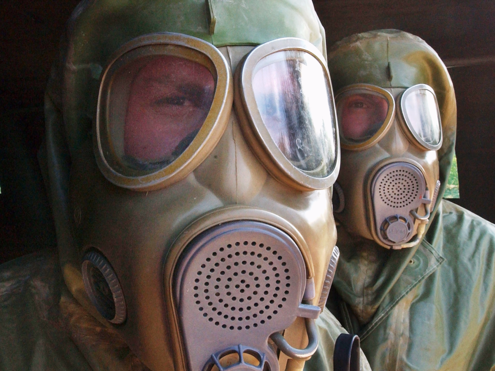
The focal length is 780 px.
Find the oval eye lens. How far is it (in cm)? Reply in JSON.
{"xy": [297, 110], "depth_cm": 49.0}
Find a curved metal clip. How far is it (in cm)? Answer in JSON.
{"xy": [295, 350], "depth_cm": 45.9}
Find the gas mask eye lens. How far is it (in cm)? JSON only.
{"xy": [161, 110], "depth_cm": 47.5}
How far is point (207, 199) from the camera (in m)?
0.452
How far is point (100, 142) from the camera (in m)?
0.479
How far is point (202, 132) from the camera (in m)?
0.456
